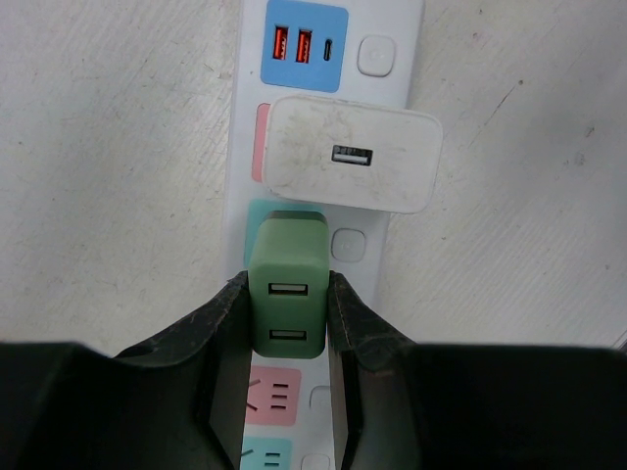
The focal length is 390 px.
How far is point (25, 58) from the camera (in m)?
0.183
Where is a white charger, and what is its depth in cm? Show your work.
Location: (352, 155)
Endpoints: (265, 142), (437, 166)
Apparent size = sqrt((437 - 265)**2 + (166 - 142)**2) = 174 px
Physical size ~ 5.3 cm
Distance = focal length * physical size / apparent size = 390 * 5.3 / 174 = 11.9 cm
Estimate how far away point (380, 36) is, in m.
0.161
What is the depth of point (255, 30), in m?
0.159
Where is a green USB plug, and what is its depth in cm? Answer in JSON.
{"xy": [287, 269], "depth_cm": 12.1}
